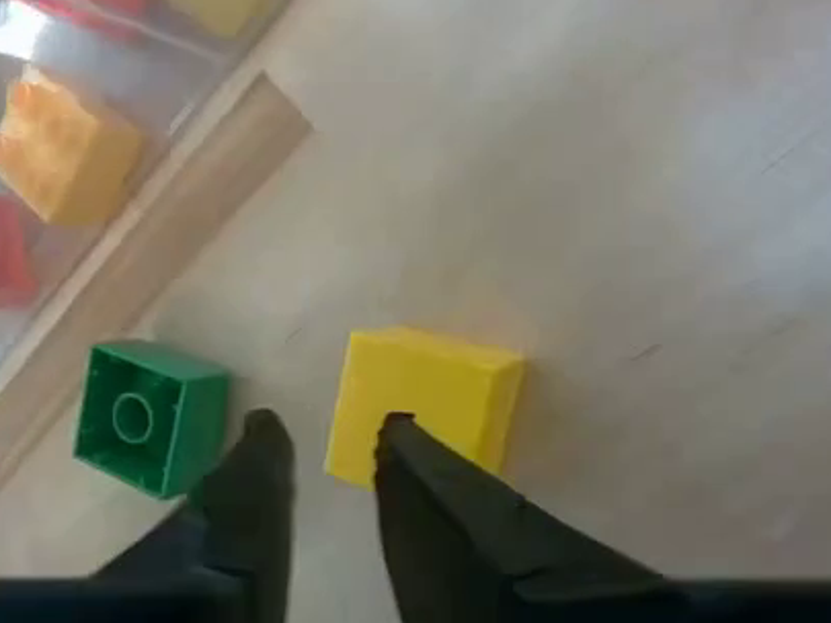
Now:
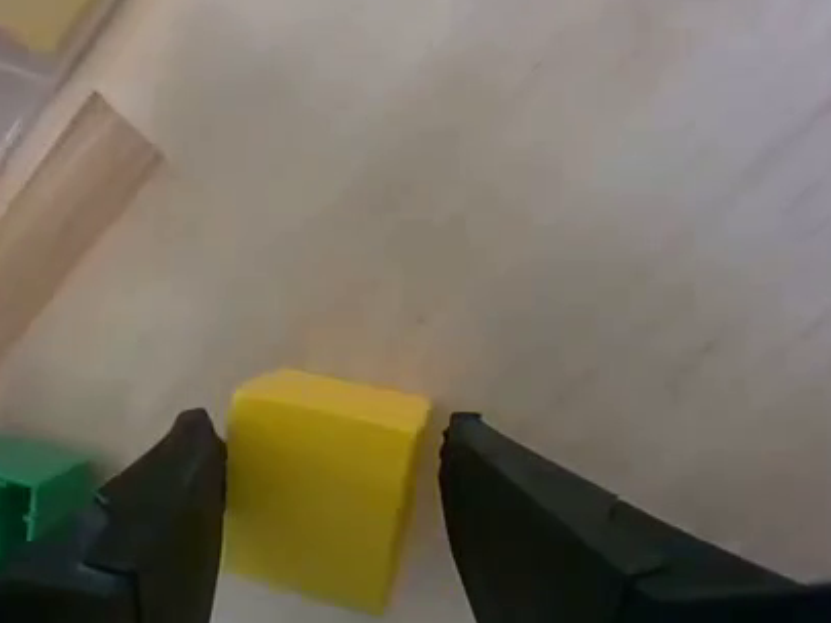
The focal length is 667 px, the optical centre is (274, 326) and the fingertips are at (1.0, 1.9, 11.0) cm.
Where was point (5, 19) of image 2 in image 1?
[198, 12]
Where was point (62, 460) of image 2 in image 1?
[208, 367]
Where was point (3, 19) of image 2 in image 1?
[197, 12]
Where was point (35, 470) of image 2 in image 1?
[186, 371]
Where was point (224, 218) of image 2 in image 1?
[358, 180]
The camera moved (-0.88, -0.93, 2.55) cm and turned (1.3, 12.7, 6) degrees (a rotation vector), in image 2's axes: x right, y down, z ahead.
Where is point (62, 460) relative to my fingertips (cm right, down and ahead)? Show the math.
Same point in image 1: (208, 367)
Lens distortion: small
With the camera's turn undone = (208, 367) rotated by (-1.3, -12.7, -6) degrees = (59, 400)
Parallax in y = 400 - 460 = -60 px
Pixels from centre = 400 - 326 = 74 px
Depth = (focal length · move down - pixels from centre · move ahead) / parallax = (667 · (-0.93) - 74 · 2.55) / (-60) = (-620.31 - 188.7) / (-60) = -809.01 / (-60) = 13.5 cm
Right of the camera = (x - centre x) · depth / focal length = (62 - 274) · 13.5 / 667 = -4.3 cm
Down from the camera = (y - centre y) · depth / focal length = (460 - 326) · 13.5 / 667 = 2.7 cm
Offset = (right, down, depth) - fingertips = (-4.3, 2.7, 13.5) - (1.0, 1.9, 11.0) = (-5.3, 0.8, 2.5) cm
If I closed now, would that point be between the fingertips? no
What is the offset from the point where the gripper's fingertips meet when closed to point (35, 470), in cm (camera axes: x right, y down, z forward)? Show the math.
Same point in image 1: (186, 371)
Lens distortion: small
With the camera's turn undone = (186, 371) rotated by (-1.3, -12.7, -6) degrees = (35, 407)
Parallax in y = 407 - 470 = -63 px
Pixels from centre = 407 - 326 = 81 px
Depth = (focal length · move down - pixels from centre · move ahead) / parallax = (667 · (-0.93) - 81 · 2.55) / (-63) = (-620.31 - 206.55) / (-63) = -826.86 / (-63) = 13.1 cm
Right of the camera = (x - centre x) · depth / focal length = (35 - 274) · 13.1 / 667 = -4.7 cm
Down from the camera = (y - centre y) · depth / focal length = (470 - 326) · 13.1 / 667 = 2.8 cm
Offset = (right, down, depth) - fingertips = (-4.7, 2.8, 13.1) - (1.0, 1.9, 11.0) = (-5.7, 0.9, 2.1) cm
If I closed now, would that point be between the fingertips? no
